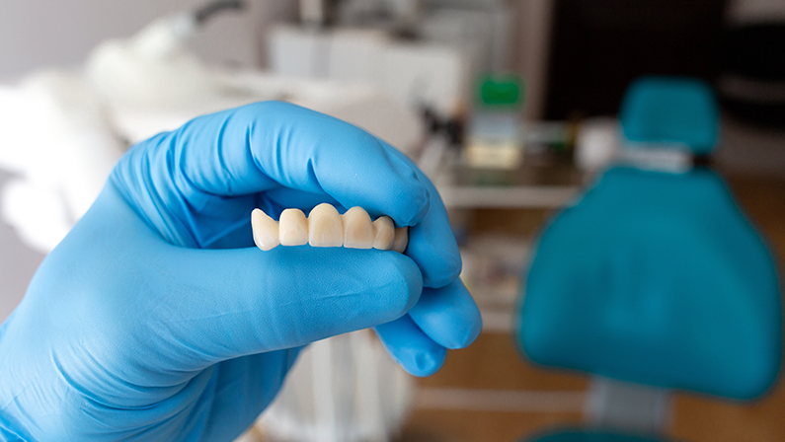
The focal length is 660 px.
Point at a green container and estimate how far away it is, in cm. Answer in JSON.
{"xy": [501, 91], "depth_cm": 122.4}
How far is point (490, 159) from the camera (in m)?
1.227
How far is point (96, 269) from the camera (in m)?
0.440
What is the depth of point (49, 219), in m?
0.534
